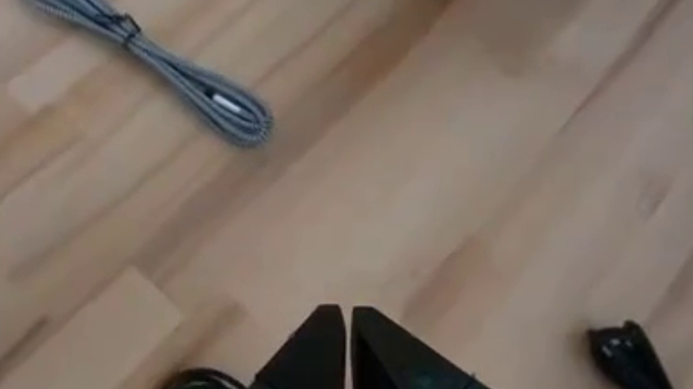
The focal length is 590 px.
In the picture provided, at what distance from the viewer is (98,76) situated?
0.328 m

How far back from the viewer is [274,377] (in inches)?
2.82

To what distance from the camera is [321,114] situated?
0.370 meters

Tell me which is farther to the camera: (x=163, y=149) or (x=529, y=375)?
(x=529, y=375)

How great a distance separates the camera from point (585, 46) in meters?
0.454

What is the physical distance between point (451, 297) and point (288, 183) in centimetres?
12.5

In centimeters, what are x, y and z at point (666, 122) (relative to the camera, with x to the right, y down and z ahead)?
(24.0, -5.4, 46.5)

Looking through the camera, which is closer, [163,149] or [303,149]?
[163,149]

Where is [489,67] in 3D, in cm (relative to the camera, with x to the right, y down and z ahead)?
(9.7, -8.7, 42.0)

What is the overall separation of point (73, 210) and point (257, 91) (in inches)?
5.07

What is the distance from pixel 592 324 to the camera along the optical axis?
40.4 centimetres

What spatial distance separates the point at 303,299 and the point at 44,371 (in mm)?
145

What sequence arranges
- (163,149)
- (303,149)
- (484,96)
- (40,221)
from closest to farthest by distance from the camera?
(40,221), (163,149), (303,149), (484,96)

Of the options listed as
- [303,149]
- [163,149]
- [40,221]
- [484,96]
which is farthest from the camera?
[484,96]

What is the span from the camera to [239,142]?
0.345m

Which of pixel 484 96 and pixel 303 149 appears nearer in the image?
pixel 303 149

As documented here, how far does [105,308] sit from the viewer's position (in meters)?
0.302

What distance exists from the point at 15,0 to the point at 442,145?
0.270m

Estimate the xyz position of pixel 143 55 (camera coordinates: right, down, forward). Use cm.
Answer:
(-11.5, -7.9, 33.0)

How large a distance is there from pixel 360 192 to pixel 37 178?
0.187m

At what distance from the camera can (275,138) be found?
1.171ft

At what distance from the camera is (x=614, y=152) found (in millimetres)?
441

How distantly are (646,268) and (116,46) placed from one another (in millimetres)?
384
